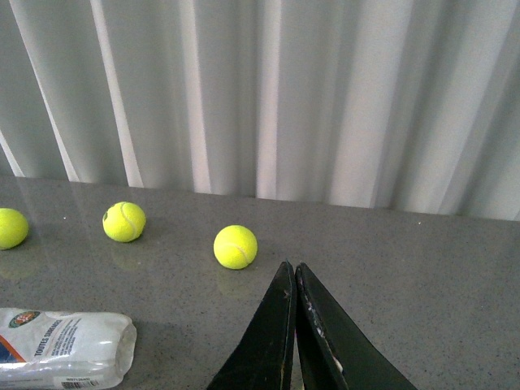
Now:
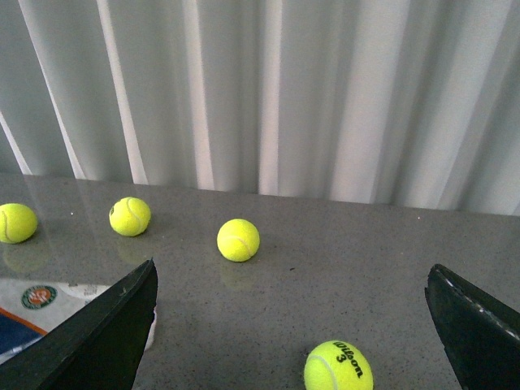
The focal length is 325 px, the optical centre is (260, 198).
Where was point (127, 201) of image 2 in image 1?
[121, 205]
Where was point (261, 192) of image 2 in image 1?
[259, 196]
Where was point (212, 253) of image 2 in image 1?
[208, 260]
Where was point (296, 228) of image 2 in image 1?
[295, 234]
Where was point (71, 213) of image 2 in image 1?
[64, 217]
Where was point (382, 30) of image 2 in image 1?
[384, 31]
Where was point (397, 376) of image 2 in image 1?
out of view
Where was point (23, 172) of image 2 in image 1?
[16, 174]
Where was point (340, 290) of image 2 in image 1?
[339, 299]
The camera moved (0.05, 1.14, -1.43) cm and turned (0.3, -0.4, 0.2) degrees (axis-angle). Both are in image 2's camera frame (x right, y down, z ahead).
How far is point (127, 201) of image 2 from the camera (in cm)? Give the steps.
Same point in image 1: (121, 205)
Lens distortion: small
Corrected for the turn = (121, 205) rotated by (-0.3, 0.4, -0.2) degrees = (124, 207)
Shift in y = 207 − 201 = 6 px, too small to triangulate
Depth by eye ≈ 56.2 cm
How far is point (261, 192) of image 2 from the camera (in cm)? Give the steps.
Same point in image 1: (259, 196)
Lens distortion: small
Corrected for the turn = (259, 196) rotated by (-0.3, 0.4, -0.2) degrees = (261, 198)
Shift in y = 198 − 192 = 6 px, too small to triangulate
Depth by eye ≈ 74.0 cm
